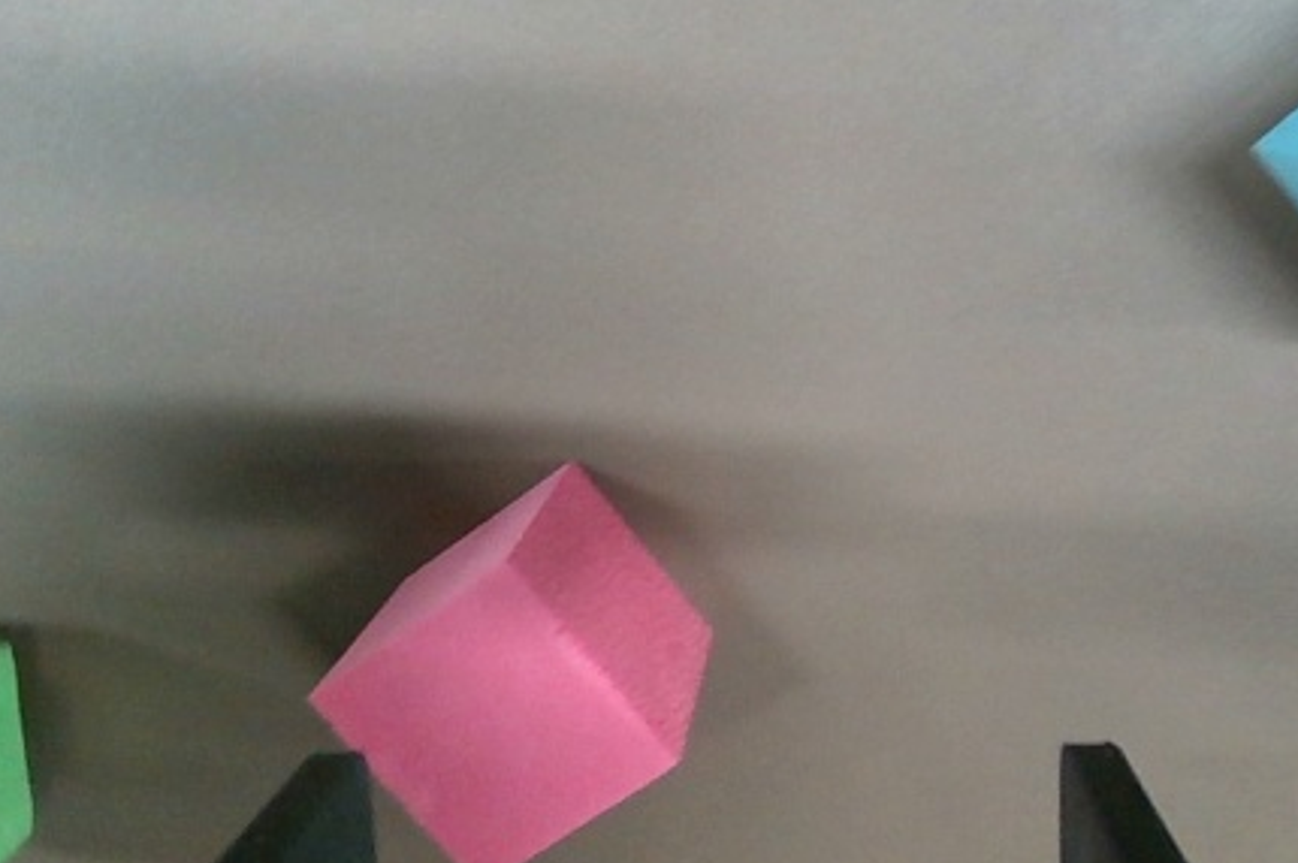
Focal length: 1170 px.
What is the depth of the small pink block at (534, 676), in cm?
26.8
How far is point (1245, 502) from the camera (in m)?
0.30
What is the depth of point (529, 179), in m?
0.28
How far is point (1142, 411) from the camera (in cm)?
29.2
